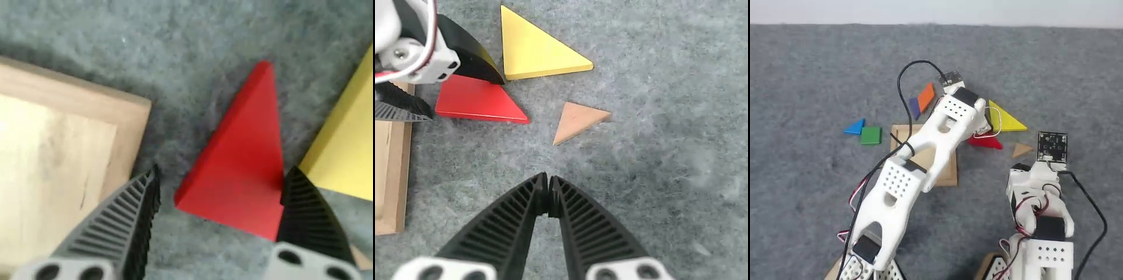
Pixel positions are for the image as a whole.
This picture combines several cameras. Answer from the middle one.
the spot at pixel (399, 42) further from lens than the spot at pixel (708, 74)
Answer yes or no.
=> no
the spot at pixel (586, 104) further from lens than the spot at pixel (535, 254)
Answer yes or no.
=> yes
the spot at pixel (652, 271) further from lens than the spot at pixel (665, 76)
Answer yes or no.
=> no
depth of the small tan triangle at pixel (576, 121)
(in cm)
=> 19.5 centimeters
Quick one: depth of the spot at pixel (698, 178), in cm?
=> 18.1 centimeters
